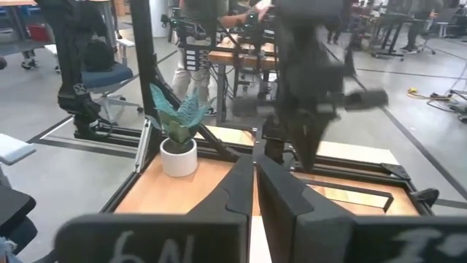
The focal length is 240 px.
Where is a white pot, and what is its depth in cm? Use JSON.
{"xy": [179, 164], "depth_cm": 62.9}
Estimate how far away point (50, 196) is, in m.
1.690
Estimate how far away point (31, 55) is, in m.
3.943
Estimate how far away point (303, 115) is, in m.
0.279
